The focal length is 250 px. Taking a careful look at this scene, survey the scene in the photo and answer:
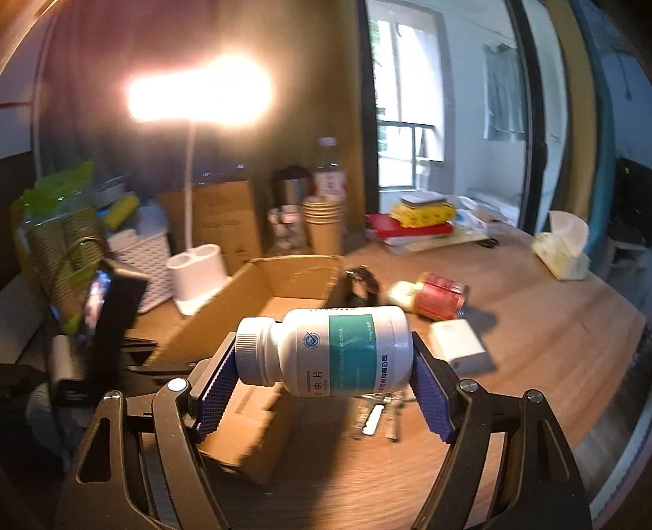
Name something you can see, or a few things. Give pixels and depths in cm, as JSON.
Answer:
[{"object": "white charger", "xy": [459, 347], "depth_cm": 21.8}, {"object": "red can", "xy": [442, 296], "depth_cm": 26.6}, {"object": "table", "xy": [530, 347], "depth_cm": 21.9}, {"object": "white pill bottle", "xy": [326, 353], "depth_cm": 9.4}, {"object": "open cardboard box", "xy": [261, 285], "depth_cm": 34.8}]

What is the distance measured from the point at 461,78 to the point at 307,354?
2.65m

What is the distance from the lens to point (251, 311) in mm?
322

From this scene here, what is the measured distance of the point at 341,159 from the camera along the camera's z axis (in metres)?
0.48

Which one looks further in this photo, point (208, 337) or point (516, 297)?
point (516, 297)

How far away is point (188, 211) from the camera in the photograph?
1.094 ft

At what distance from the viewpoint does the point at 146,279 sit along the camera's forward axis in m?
0.14

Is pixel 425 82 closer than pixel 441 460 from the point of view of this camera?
No

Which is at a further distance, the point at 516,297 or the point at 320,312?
the point at 516,297

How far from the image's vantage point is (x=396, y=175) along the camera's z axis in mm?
2314

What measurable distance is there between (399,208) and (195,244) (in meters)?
0.42

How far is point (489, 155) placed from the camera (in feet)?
6.38

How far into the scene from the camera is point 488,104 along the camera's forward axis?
4.155ft

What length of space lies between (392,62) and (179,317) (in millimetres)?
2649

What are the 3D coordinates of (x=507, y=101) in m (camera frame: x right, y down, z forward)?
(1.314, -1.167, 1.118)

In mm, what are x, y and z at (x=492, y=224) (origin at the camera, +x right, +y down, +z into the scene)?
(406, -101, 494)

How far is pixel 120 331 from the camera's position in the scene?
125mm

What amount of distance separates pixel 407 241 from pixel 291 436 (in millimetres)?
427
